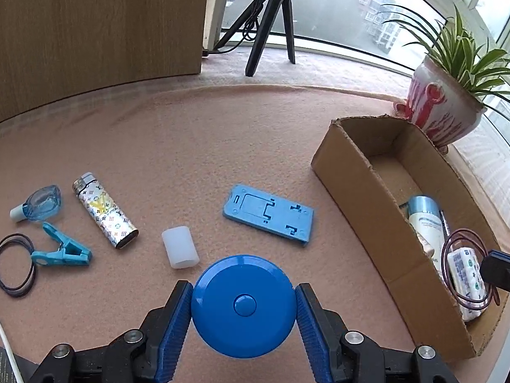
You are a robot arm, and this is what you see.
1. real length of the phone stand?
It's 75 mm long.
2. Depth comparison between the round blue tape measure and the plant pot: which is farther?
That's the plant pot.
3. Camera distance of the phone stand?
It's 210 mm away.
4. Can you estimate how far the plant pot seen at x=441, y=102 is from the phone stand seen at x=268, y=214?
About 358 mm, straight-line.
